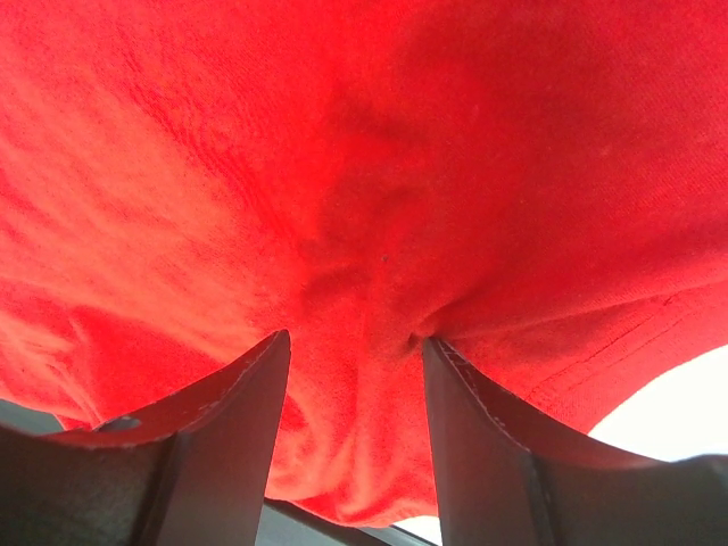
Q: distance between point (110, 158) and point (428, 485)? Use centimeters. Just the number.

18

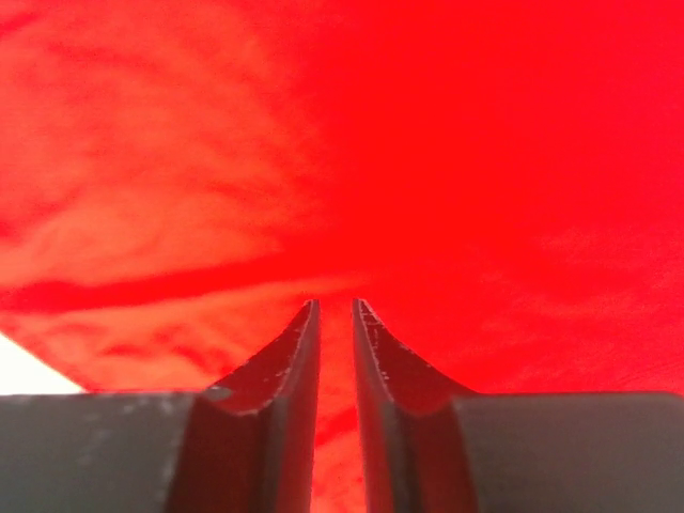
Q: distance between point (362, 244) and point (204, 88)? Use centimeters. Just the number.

12

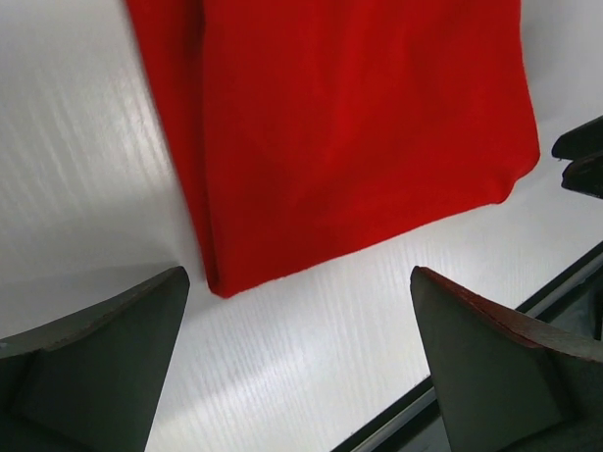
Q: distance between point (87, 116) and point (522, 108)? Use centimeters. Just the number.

19

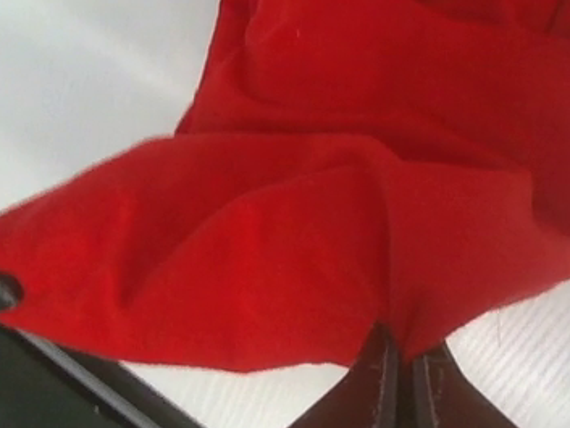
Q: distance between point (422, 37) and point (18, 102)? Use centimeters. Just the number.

22

